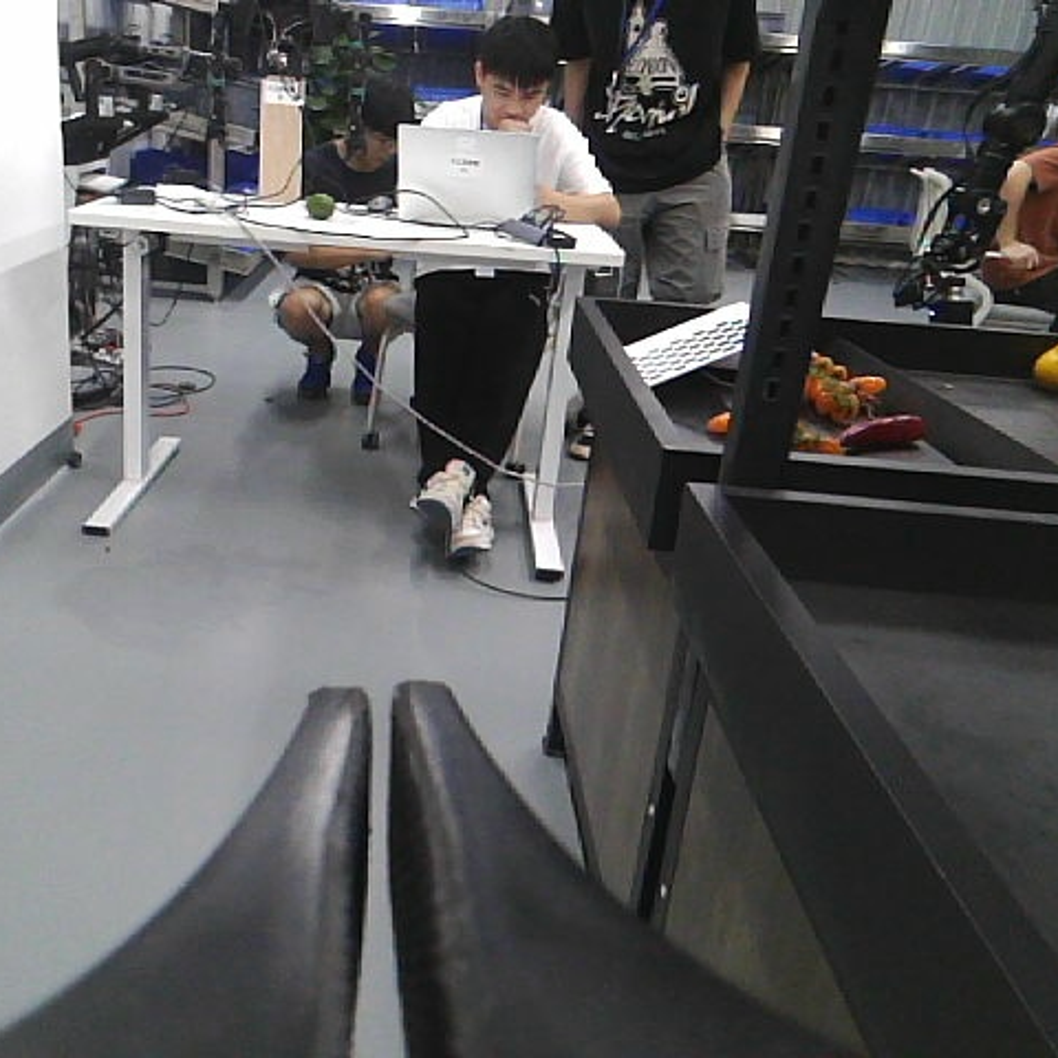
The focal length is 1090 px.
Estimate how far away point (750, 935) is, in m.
0.83
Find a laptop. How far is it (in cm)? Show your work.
Position in the image: (466, 177)
Opposite edges: (400, 174), (534, 178)
Size in the image = sqrt((534 - 400)^2 + (178 - 174)^2) = 134 px
Real size ≈ 30.5 cm
Distance from the camera = focal length * real size / size in the image = 1090 * 30.5 / 134 = 248.1 cm
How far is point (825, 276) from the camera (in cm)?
88.3
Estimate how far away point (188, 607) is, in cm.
233.6
